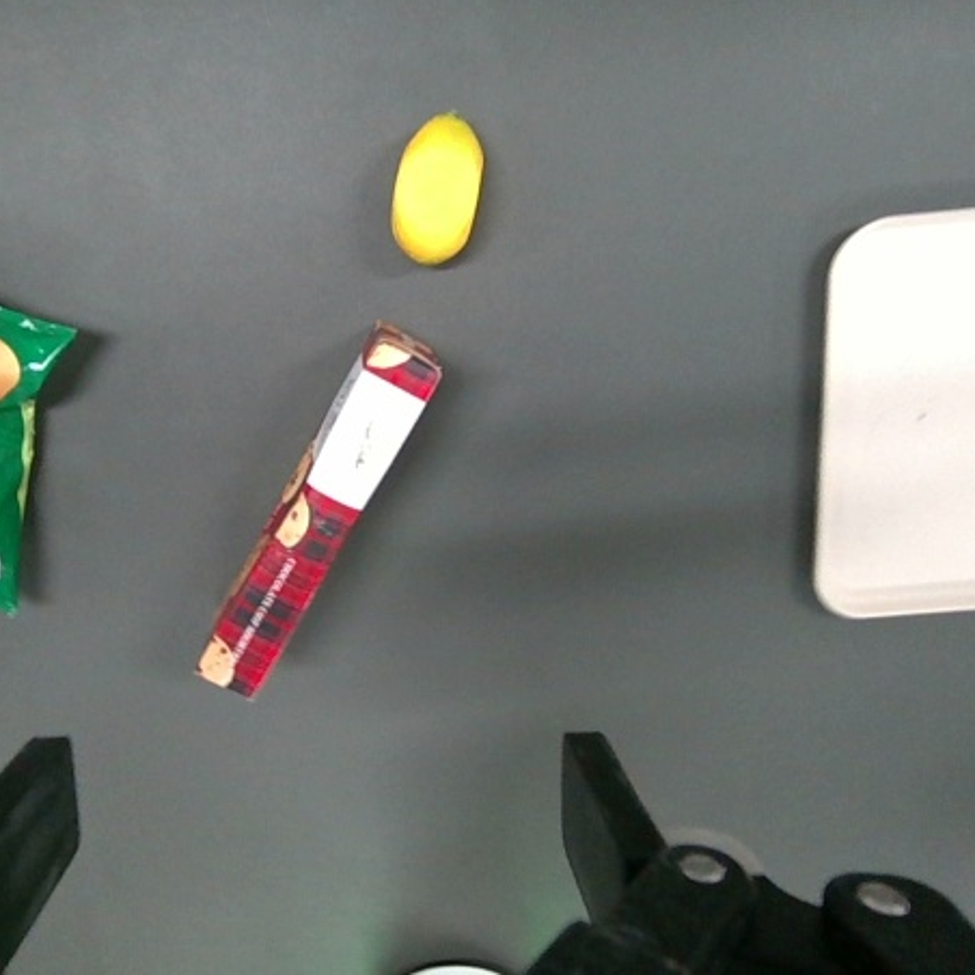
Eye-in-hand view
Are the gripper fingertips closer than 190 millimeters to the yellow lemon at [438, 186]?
no
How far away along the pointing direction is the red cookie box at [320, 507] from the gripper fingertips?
approx. 12.9 inches
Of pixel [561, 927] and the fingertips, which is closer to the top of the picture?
the fingertips
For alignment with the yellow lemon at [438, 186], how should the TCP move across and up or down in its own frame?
2.0 inches right and 6.1 inches up
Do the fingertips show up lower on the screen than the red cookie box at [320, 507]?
yes
